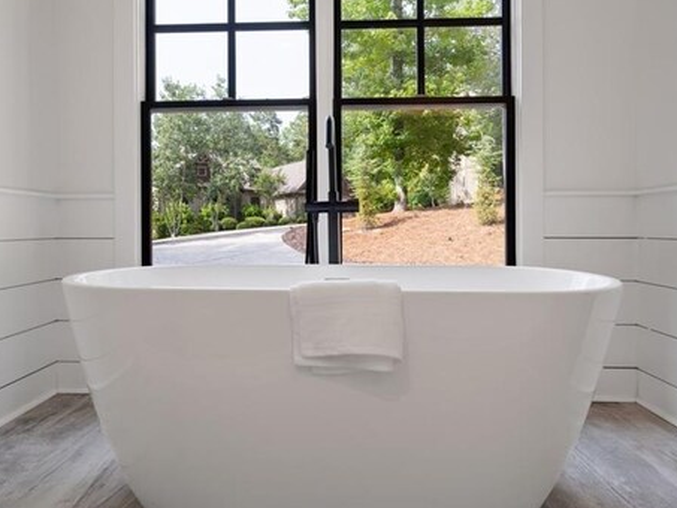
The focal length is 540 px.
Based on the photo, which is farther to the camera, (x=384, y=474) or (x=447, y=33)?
(x=447, y=33)

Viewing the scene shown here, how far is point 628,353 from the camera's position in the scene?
8.01ft

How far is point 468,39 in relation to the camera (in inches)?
100

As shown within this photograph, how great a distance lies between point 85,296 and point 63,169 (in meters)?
1.47

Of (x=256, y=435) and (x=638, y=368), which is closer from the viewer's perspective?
(x=256, y=435)

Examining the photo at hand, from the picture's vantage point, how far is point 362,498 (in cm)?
130

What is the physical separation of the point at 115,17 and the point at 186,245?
1.10m

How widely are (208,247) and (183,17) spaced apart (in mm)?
1124

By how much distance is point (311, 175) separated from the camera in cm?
238

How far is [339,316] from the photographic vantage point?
1167 mm

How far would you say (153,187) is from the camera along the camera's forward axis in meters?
2.61

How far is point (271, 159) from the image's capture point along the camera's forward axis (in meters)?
2.59

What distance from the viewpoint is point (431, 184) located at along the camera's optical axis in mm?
2540

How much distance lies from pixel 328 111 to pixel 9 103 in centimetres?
137

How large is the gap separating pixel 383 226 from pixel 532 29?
3.58ft

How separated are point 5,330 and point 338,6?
2041mm

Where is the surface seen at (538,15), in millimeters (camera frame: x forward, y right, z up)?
(2392, 881, 1051)

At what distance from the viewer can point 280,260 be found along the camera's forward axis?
8.60 ft

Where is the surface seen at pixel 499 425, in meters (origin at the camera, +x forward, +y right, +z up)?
(1.23, 0.36, -0.38)

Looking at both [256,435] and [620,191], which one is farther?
[620,191]

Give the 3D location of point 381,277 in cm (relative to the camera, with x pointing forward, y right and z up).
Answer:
(214, 17, -9)
